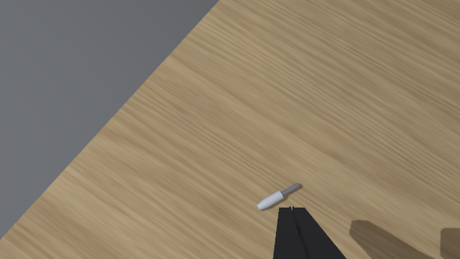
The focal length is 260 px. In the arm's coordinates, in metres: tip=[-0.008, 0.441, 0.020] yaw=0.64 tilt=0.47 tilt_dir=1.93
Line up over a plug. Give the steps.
Plug: at (276, 197)
Going straight down, the gripper lands at: (261, 215)
Error right in the picture ≈ 0.012 m
Error up in the picture ≈ 0.014 m
Picture right, in the arm's axes = (cos(yaw), sin(yaw)) = (cos(0.64), sin(0.64)) = (0.802, 0.597)
Picture up, in the arm's axes = (-sin(yaw), cos(yaw)) = (-0.597, 0.802)
Move = error right * picture right + error up * picture up = 0.012 * (0.802, 0.597) + 0.014 * (-0.597, 0.802) = (0.001, 0.018) m
New position = tip + move = (-0.008, 0.441) + (0.001, 0.018) = (-0.007, 0.459) m
Length of the move = sqrt(0.001^2 + 0.018^2) = 0.018 m
Lined up before moving (within 0.02 m)? 0.018 < 0.02, so yes
